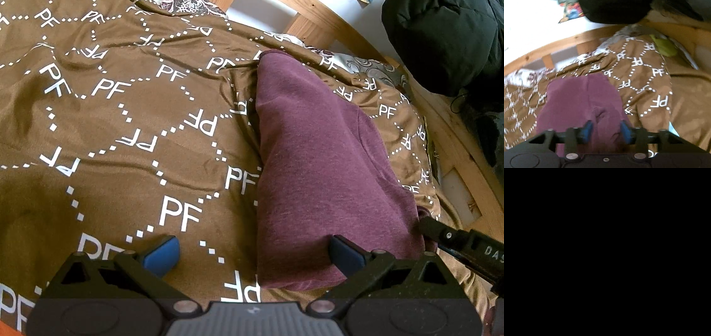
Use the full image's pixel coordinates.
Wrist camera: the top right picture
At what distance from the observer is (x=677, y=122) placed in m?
0.160

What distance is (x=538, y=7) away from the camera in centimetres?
44.7

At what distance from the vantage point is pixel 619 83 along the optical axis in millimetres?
323

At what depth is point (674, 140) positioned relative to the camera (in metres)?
0.068

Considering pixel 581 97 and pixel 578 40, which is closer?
pixel 581 97

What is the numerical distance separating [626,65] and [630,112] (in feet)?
0.485

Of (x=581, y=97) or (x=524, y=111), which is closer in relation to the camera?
(x=581, y=97)

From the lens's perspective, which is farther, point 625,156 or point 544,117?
point 544,117

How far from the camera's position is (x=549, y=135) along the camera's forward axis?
0.073 m

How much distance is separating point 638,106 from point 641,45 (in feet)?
0.655

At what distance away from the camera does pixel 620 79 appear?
330 millimetres

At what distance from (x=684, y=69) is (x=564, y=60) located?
1.769ft

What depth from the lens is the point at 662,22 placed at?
16.03 inches

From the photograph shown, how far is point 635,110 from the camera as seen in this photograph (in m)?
0.234

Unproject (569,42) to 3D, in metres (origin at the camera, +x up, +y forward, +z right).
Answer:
(0.205, 0.525, -0.183)

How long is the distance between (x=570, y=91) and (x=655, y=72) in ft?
0.705

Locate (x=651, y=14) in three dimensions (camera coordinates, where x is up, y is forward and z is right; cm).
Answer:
(34.7, 46.6, 21.3)
